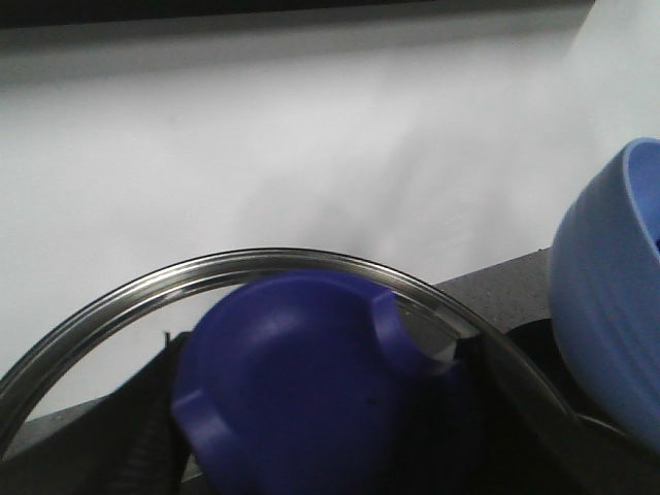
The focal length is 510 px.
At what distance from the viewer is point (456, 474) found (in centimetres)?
8.9

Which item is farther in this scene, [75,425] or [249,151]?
[249,151]

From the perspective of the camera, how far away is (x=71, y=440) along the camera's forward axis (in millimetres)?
67

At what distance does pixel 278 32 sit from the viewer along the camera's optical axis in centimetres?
33.1

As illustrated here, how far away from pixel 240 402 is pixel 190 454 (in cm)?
1.5

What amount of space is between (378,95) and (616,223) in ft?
0.693

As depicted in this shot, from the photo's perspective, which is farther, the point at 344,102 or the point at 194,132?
the point at 344,102

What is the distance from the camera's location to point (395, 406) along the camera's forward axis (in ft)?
0.314

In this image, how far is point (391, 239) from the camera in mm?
484

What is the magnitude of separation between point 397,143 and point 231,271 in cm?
27.8

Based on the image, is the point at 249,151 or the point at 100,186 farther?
the point at 249,151

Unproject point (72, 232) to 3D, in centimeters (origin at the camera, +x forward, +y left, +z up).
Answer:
(33.7, 16.9, -0.4)

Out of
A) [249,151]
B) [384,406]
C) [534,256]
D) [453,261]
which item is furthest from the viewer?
[534,256]

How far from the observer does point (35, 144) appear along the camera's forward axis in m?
0.299

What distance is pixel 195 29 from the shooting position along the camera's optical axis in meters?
0.307

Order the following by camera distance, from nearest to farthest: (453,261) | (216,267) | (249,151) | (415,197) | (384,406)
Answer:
1. (384,406)
2. (216,267)
3. (249,151)
4. (415,197)
5. (453,261)

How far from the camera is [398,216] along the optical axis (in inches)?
18.57

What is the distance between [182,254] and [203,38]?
0.518 feet

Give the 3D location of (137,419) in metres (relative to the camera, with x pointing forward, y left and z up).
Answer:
(0.074, 0.028, -0.028)

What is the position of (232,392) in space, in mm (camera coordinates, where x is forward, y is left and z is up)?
(93, 18, -30)

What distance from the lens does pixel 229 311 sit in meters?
0.101

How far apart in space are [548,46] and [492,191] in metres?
0.140

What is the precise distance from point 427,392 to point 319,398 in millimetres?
20
